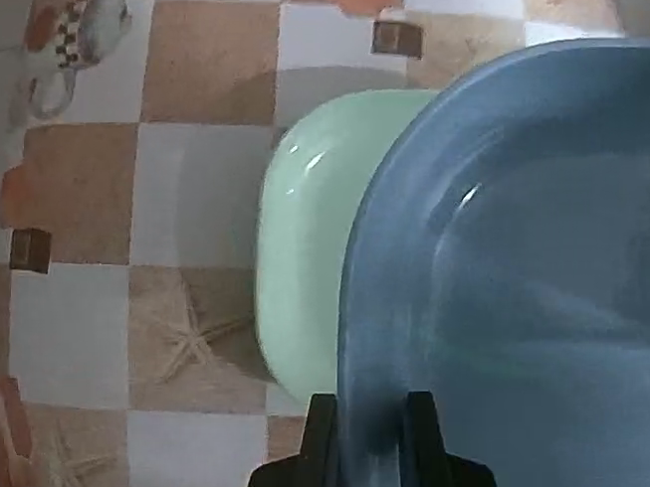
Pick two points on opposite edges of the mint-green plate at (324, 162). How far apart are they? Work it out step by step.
True size ≈ 12.0 cm
Opposite edges: (270, 370), (365, 91)
Size in pixels = √((365 - 270)² + (370 - 91)²) = 295 px
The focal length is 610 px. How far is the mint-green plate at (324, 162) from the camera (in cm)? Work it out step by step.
Distance = focal length · true size / size in pixels = 610 · 12.0 / 295 = 24.8 cm
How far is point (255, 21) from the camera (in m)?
0.28
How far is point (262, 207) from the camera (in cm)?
24.3
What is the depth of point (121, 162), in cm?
26.3
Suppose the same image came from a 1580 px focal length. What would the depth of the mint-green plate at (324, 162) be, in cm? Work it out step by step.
Distance = focal length · true size / size in pixels = 1580 · 12.0 / 295 = 64.3 cm
